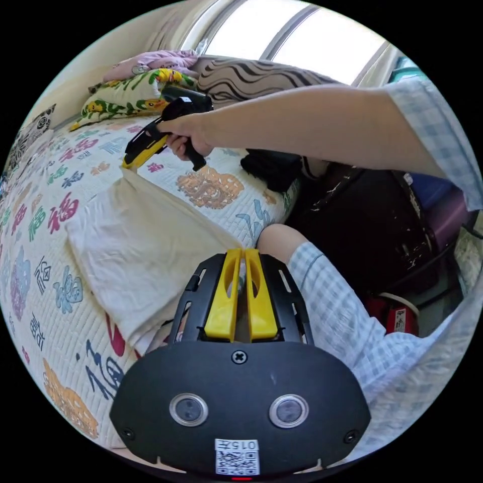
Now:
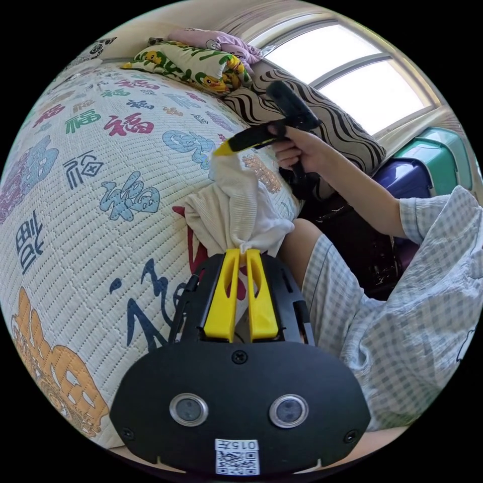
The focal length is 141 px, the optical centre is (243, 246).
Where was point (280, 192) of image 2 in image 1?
[239, 199]
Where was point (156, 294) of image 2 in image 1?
[96, 364]
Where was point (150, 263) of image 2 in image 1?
[88, 343]
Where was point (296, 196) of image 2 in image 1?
[274, 190]
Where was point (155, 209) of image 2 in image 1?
[81, 298]
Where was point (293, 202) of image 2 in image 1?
[265, 201]
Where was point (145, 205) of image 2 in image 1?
[75, 296]
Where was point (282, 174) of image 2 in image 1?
[247, 169]
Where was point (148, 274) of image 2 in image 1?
[89, 350]
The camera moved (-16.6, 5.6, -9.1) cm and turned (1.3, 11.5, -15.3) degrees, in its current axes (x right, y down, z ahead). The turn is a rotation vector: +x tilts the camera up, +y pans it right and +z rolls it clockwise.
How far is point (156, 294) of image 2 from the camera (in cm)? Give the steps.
Same point in image 1: (96, 364)
Lens distortion: too large to triangulate
Depth by eye: about 12.2 cm
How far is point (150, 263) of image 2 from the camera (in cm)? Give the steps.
Same point in image 1: (88, 343)
Lens distortion: too large to triangulate
Depth by eye: about 12.9 cm
